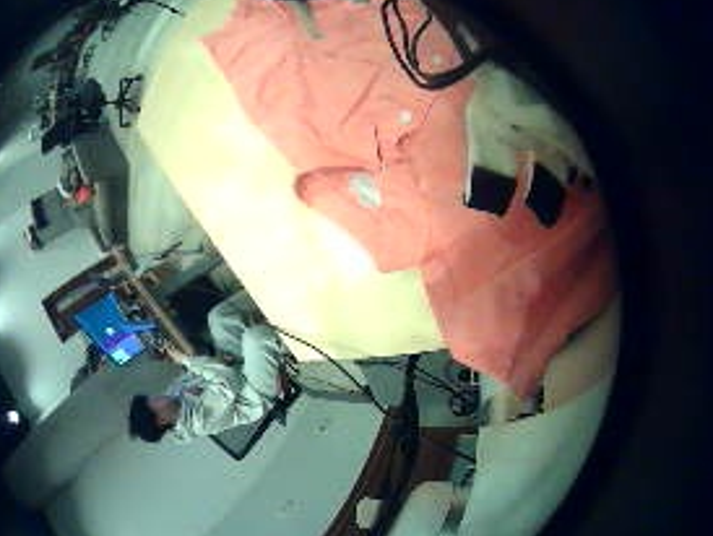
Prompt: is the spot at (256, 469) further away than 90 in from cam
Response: no

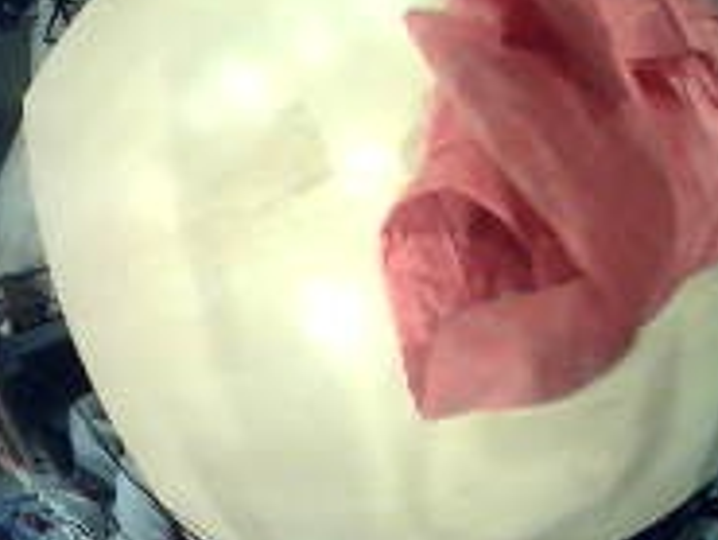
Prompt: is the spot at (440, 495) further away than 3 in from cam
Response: yes

